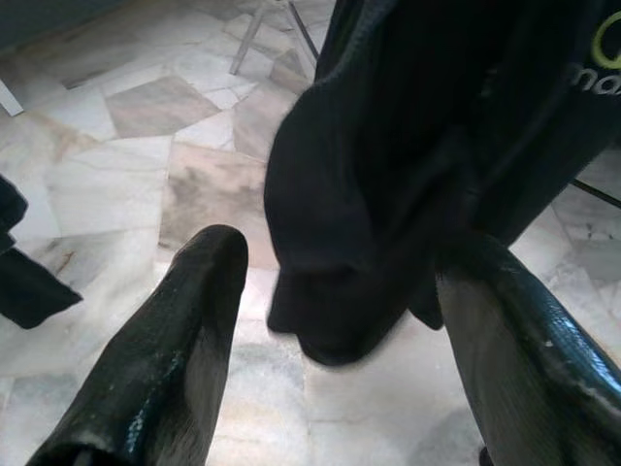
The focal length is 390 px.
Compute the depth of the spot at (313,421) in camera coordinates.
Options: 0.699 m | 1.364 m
0.699 m
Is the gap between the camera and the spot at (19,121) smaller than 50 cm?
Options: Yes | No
No
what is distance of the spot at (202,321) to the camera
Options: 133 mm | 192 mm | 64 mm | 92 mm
64 mm
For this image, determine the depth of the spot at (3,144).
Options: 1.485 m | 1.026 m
1.026 m
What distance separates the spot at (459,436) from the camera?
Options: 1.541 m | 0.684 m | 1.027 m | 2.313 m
0.684 m
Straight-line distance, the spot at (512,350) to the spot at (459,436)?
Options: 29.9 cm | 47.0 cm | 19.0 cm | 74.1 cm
74.1 cm
